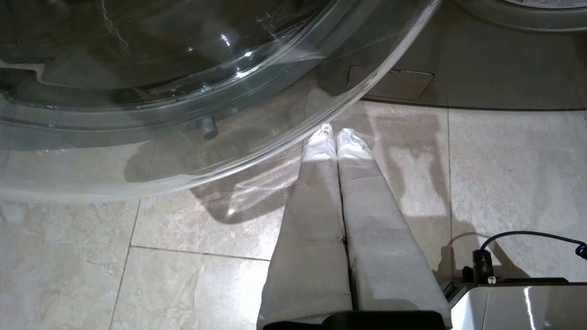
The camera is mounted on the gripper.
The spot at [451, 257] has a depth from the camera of 28.1 in.
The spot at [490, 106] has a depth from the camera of 31.0 in.
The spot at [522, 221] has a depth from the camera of 28.9 in.
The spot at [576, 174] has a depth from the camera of 30.1 in.
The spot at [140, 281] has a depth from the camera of 27.7 in.
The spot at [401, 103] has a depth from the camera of 31.9 in.
